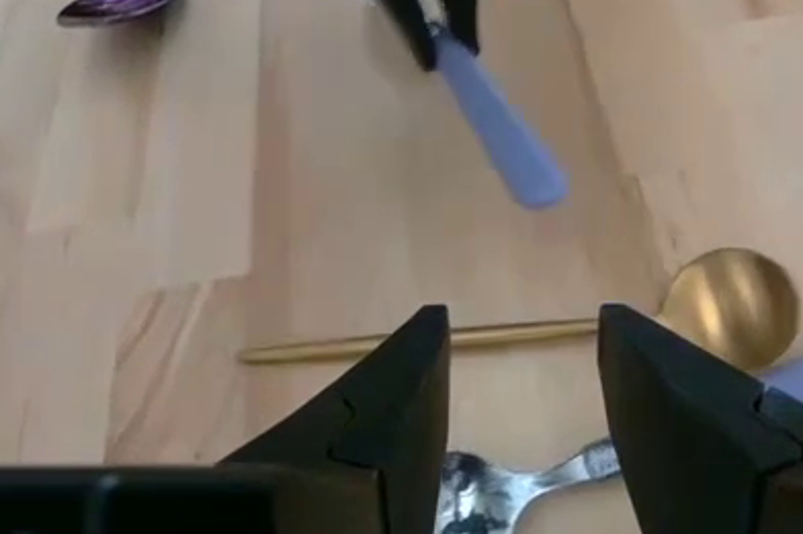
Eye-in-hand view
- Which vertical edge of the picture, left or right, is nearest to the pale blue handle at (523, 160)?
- right
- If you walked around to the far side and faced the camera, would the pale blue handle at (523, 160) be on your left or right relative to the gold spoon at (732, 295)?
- right
